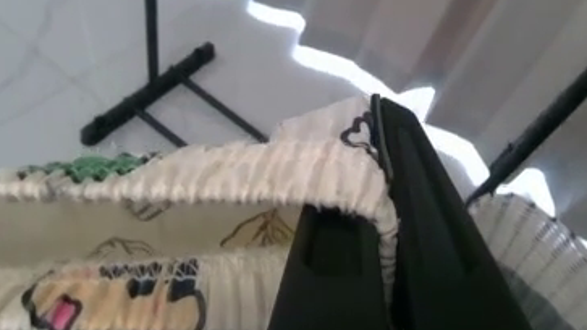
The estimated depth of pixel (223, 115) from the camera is 51.1 in.
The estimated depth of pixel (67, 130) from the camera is 47.0 in.
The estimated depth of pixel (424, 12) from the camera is 47.3 in.
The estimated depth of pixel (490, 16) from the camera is 43.2 in.
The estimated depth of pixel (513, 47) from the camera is 43.7 in.
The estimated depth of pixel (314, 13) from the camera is 55.0 in.
